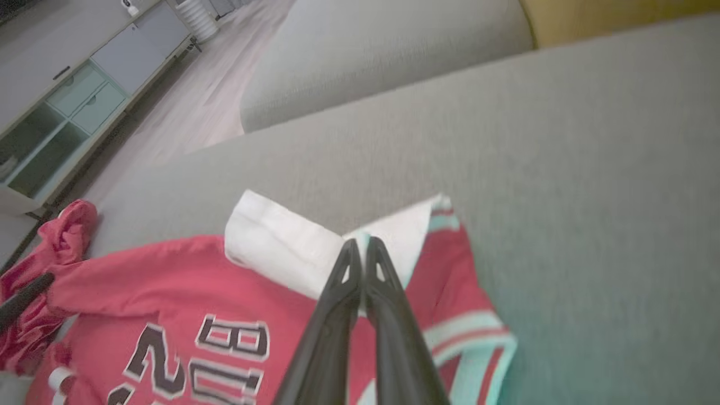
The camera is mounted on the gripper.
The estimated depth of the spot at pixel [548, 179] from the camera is 17.4 centimetres.
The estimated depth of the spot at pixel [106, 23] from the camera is 216.4 centimetres.
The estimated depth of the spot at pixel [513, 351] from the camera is 12.8 centimetres.
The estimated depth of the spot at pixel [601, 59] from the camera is 22.2 centimetres.
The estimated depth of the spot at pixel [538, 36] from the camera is 40.4 centimetres.
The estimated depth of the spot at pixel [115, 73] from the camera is 191.8 centimetres.
